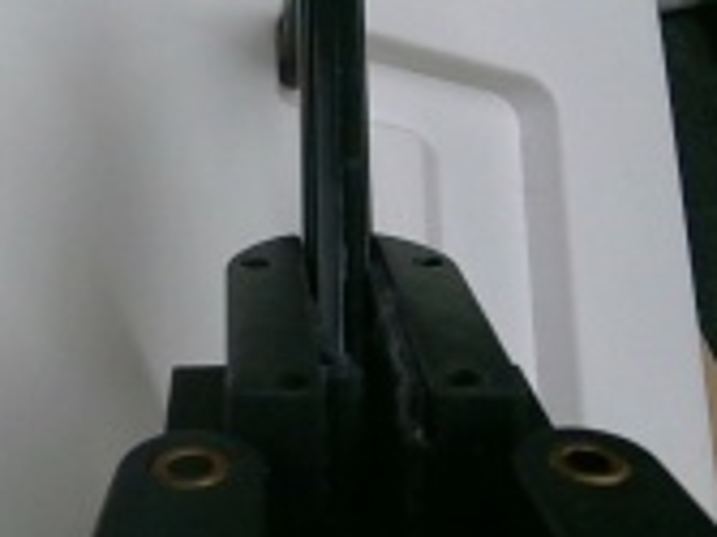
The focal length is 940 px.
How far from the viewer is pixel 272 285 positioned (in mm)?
97

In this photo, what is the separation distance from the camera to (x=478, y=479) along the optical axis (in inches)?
3.08

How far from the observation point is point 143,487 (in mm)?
67

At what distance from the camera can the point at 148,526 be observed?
63mm

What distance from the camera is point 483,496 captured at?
0.258ft

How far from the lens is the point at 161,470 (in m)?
0.070
